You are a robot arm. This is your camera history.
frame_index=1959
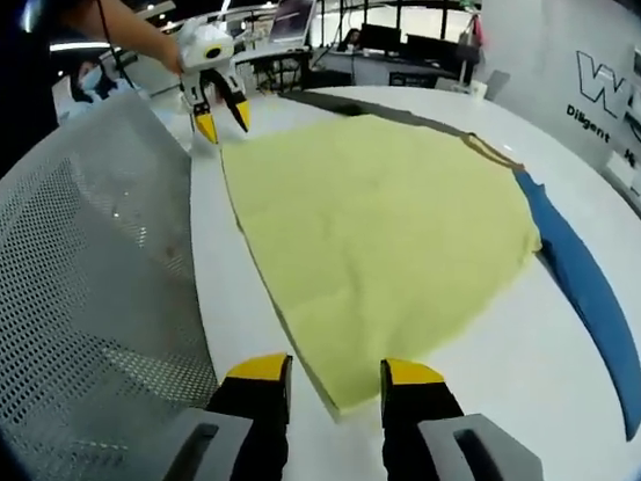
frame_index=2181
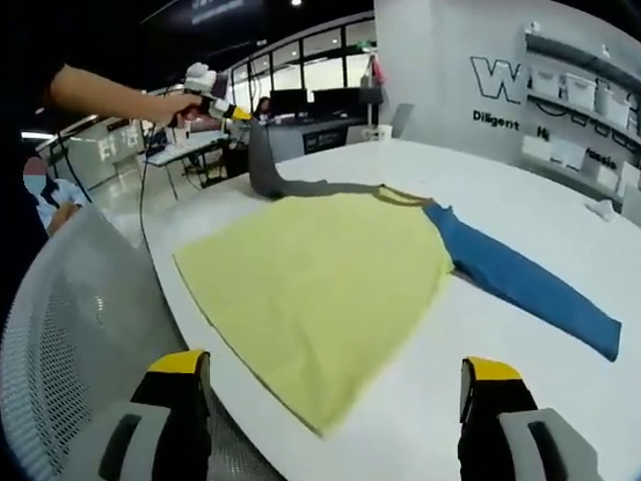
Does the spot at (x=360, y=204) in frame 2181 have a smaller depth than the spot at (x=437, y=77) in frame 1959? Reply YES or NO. YES
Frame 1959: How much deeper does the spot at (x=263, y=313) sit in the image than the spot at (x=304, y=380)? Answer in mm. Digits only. 31
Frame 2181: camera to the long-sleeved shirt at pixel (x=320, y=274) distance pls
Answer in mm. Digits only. 297
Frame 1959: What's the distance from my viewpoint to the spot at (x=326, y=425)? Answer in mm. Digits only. 103
